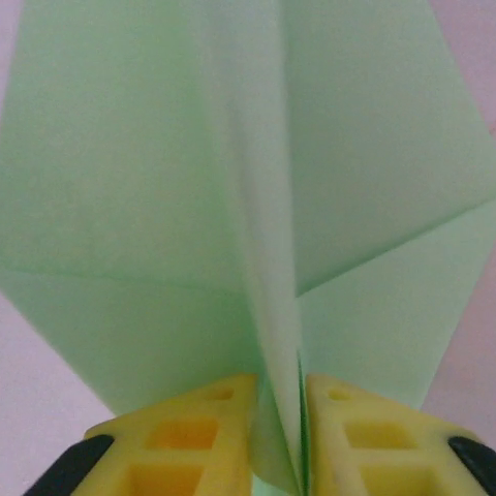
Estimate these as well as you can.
In image space from the wrist cam, does the gripper go up or down toward the paper plane at column 154, row 186?
up
For alignment with the paper plane at column 154, row 186, would you move the gripper left or right?
left
Along the gripper's pointing direction, how far is the fingertip plane from the paper plane at column 154, row 186? Report lengths in m. Just the number.
0.026
